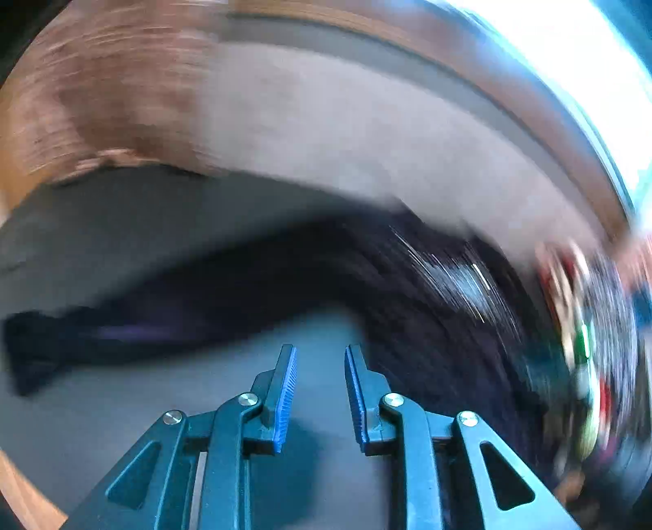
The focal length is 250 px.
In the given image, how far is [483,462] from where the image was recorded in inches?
1.71

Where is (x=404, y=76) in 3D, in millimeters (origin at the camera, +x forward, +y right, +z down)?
(308, 143, -355)

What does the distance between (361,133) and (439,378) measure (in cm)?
42.3

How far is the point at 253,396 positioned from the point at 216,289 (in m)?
0.16

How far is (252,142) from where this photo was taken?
416mm

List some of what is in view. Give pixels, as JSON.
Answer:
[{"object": "brown curtain", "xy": [102, 102]}, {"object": "dark sleeve", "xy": [61, 347]}]

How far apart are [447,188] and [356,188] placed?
206 millimetres

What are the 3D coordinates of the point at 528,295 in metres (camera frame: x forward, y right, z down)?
(0.381, 0.421, 0.029)

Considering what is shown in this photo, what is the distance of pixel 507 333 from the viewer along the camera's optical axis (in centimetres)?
28.7

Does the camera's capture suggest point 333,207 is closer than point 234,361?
No

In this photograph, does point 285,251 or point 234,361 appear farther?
point 285,251

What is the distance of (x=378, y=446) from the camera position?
62mm

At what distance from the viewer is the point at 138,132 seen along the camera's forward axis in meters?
0.28

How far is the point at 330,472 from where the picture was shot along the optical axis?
0.14m

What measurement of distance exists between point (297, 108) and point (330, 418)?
462mm

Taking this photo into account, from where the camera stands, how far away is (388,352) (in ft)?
0.73

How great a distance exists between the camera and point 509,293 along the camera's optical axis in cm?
35.6
